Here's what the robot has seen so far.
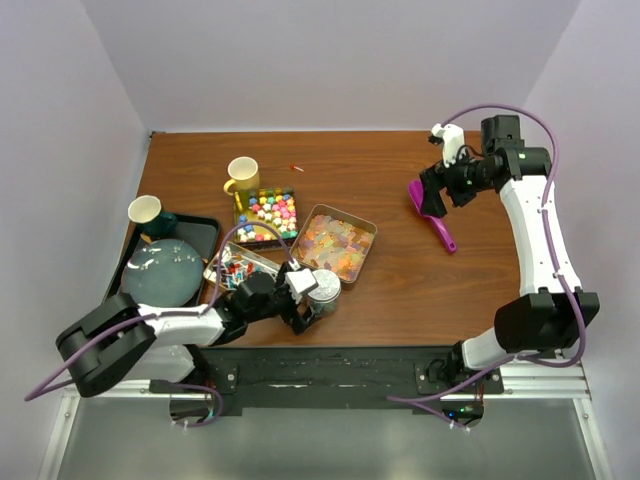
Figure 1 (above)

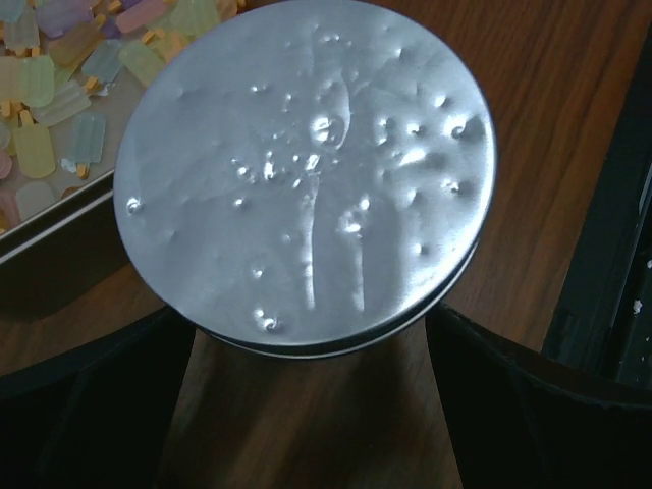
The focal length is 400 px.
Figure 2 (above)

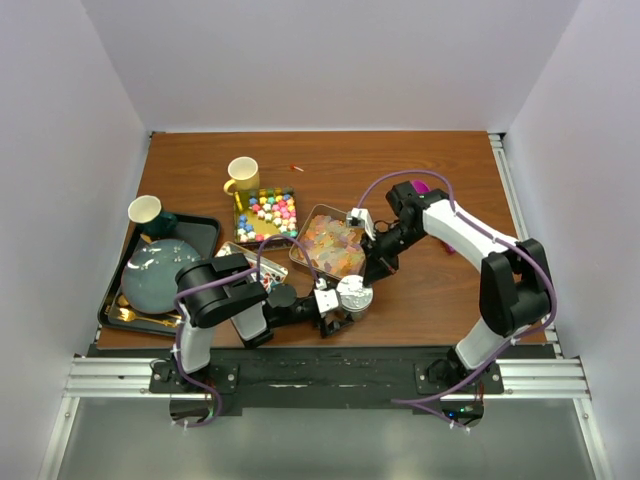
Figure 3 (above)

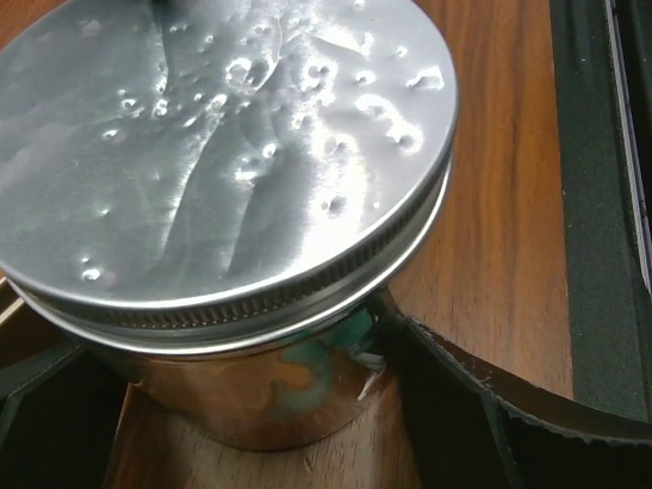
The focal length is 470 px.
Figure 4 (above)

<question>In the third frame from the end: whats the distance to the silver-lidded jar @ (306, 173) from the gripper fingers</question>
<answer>76 millimetres</answer>
